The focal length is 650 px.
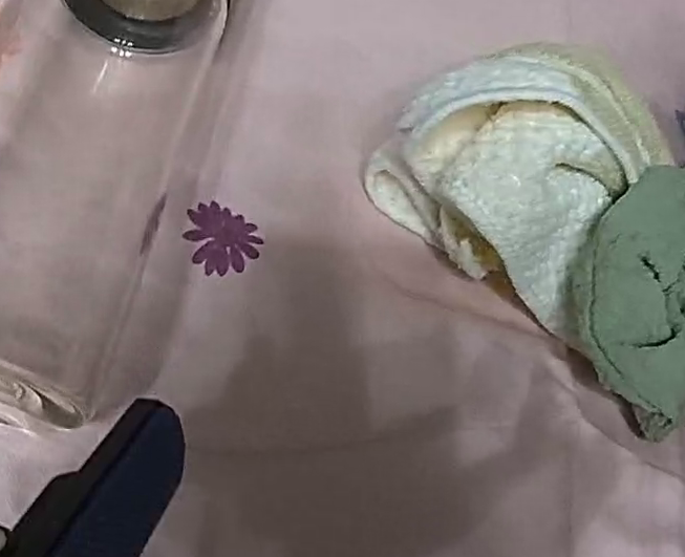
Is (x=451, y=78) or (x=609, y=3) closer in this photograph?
(x=451, y=78)

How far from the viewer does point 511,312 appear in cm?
22.0

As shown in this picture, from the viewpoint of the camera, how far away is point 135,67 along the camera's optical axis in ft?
0.679

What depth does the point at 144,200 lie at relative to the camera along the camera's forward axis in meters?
0.191

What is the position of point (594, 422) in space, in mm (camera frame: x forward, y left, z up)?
(211, -87, -52)

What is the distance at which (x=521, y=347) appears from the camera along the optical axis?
214 millimetres

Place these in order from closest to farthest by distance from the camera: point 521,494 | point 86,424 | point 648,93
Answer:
point 86,424
point 521,494
point 648,93

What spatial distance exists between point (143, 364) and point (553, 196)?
12.9cm

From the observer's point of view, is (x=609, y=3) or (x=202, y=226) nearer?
(x=202, y=226)

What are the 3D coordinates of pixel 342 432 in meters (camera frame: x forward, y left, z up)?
(0.183, 0.001, -0.044)

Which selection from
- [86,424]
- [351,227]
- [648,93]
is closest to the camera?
[86,424]

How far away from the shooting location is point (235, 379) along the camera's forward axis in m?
0.179

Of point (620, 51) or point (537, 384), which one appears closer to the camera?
point (537, 384)

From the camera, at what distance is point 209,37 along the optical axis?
0.202m

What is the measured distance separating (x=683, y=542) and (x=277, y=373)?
16.1 centimetres

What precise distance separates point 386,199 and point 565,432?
0.331 ft

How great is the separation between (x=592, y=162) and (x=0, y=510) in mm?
200

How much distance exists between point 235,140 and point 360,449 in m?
0.107

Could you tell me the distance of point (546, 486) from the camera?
0.641 ft

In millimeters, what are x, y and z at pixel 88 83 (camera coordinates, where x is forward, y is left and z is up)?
(198, 87, 63)

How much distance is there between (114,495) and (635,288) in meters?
0.161

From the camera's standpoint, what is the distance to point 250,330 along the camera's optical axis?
7.33 inches

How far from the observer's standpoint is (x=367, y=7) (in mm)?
258
